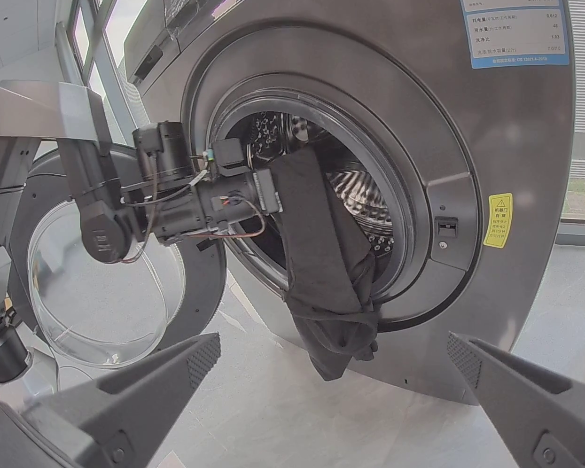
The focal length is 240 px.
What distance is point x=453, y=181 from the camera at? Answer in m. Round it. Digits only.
0.17

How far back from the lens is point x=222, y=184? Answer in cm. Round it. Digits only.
26

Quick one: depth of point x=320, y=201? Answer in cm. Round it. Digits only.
27

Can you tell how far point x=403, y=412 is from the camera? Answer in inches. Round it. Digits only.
17

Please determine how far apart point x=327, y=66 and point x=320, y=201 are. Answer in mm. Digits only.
139

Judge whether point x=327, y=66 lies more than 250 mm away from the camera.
No

